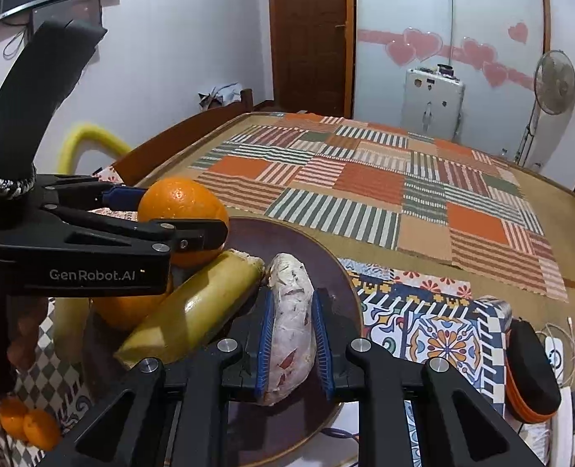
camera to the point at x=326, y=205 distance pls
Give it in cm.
Approx. 59.5 centimeters

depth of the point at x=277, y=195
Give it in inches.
Approx. 24.8 inches

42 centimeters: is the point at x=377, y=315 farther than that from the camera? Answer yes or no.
No

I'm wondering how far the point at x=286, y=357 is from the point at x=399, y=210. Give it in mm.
Approx. 555 millimeters

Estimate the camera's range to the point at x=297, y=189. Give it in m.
Approx. 0.649 meters

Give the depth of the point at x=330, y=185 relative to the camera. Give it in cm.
Approx. 66.1 centimeters

